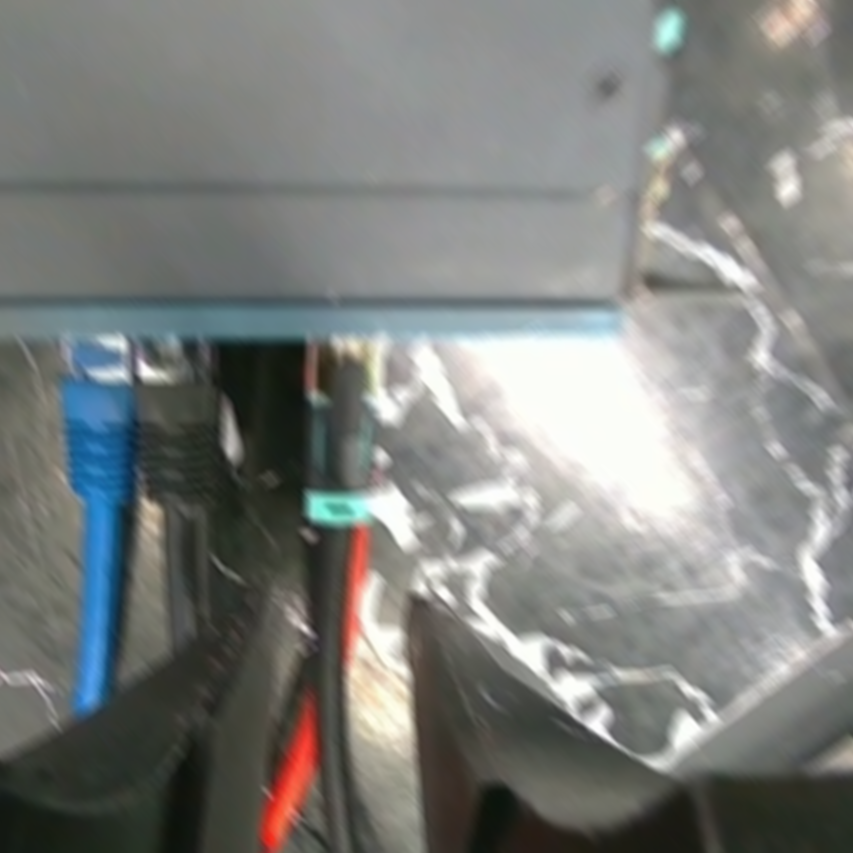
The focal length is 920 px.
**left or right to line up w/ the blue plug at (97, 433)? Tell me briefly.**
For the blue plug at (97, 433), it's left.

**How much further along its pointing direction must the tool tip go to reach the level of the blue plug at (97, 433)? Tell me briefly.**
That'd be 0.029 metres.

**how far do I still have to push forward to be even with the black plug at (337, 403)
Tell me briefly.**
Something like 0.019 metres.

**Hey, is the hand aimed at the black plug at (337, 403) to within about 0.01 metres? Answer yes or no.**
No.

